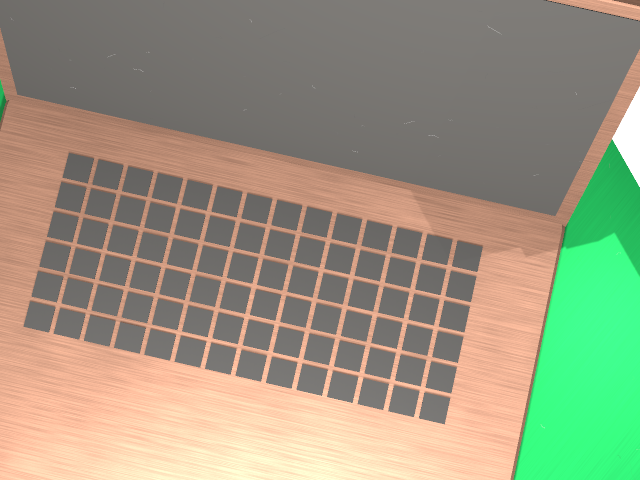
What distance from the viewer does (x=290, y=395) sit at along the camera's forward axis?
2.623 ft

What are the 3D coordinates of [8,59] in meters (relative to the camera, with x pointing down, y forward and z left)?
(-0.107, 0.782, 0.185)

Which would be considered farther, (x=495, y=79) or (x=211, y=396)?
(x=211, y=396)

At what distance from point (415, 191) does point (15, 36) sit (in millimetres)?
257

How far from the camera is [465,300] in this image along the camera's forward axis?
80.6cm

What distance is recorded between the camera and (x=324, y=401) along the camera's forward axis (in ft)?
2.621

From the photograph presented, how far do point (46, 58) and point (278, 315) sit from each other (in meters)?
0.206

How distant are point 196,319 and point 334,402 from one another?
98 mm

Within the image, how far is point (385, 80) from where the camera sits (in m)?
0.716

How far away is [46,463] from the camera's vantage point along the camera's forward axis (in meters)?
0.794

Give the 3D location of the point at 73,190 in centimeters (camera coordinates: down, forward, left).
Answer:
(-3.1, 81.6, 15.3)

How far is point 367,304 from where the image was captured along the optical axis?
0.806m

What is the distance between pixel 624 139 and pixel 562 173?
73 mm

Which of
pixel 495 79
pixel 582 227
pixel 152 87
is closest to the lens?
pixel 495 79

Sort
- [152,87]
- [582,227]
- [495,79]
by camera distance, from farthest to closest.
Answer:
1. [582,227]
2. [152,87]
3. [495,79]

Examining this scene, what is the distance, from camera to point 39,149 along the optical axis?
821 millimetres

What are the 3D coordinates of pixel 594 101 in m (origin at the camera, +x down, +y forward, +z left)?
(-0.073, 0.691, -0.144)

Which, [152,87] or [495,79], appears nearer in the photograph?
[495,79]

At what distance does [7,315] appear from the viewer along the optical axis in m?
0.807

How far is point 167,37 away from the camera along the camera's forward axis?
0.725 metres

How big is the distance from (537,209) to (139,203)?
0.244 m

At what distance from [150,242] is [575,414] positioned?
0.282m
